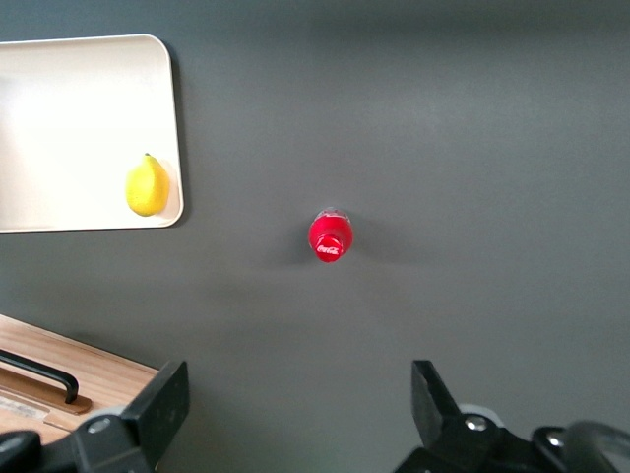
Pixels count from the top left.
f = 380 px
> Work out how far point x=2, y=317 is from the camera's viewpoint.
58.8 cm or so.
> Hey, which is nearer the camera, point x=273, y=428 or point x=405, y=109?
Point x=405, y=109 is nearer.
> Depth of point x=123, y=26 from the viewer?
52.0 cm or so.
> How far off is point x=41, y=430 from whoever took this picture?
Approximately 44.9 cm.
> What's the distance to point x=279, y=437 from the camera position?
It's roughly 60.2 cm from the lens.
